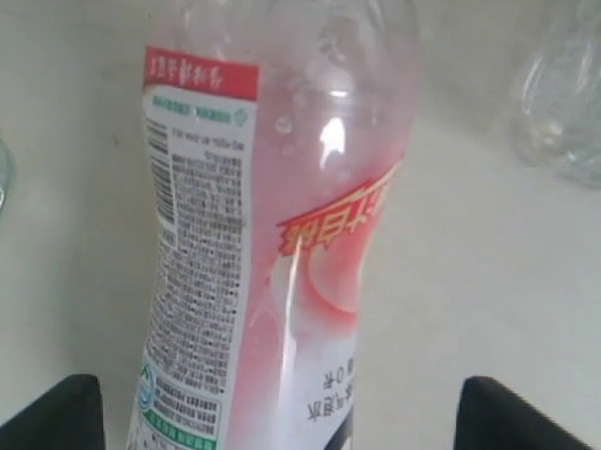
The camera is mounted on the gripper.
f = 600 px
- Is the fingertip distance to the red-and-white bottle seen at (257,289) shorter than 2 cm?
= no
